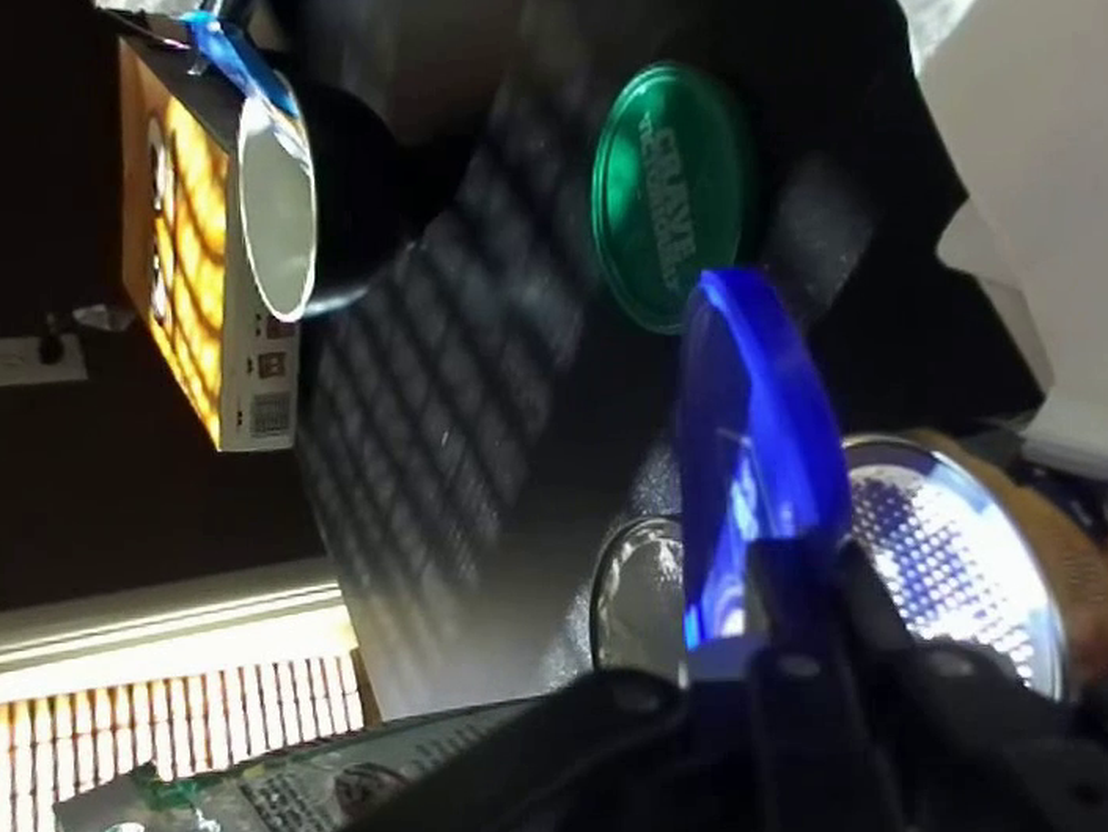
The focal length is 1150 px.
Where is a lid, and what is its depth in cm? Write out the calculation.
Pixel: (673, 158)
Edge pixels: (638, 322), (702, 72)
Apparent span = √((702 − 638)² + (322 − 72)²) = 258 px
Actual span ≈ 8.8 cm
Depth = focal length × actual span / apparent span = 1150 × 8.8 / 258 = 39.2 cm
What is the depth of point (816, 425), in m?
0.158
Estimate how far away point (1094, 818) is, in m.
0.093
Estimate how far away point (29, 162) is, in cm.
149.4
